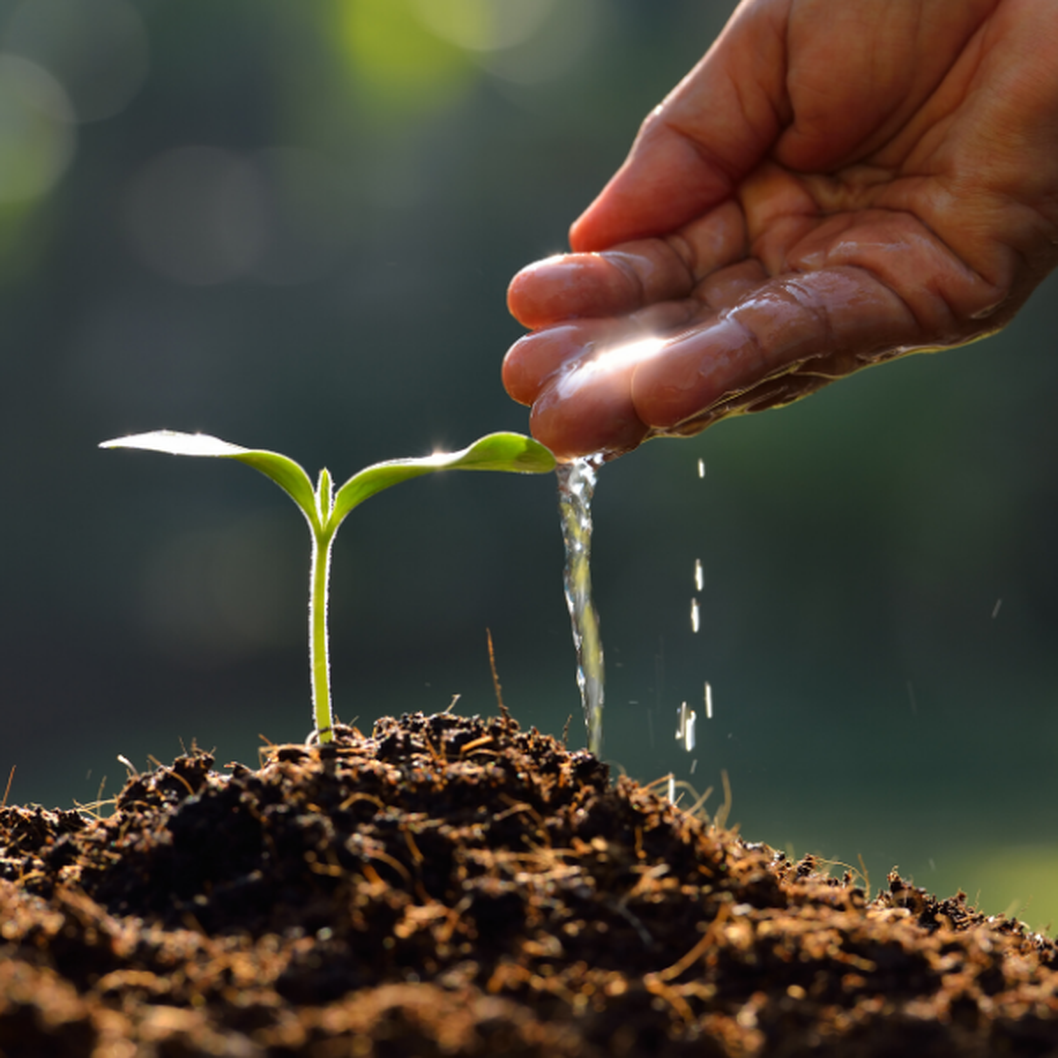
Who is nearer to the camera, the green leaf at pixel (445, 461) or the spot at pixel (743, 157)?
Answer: green leaf at pixel (445, 461)
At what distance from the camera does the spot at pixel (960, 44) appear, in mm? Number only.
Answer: 348
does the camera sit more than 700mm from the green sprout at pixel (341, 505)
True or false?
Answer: false
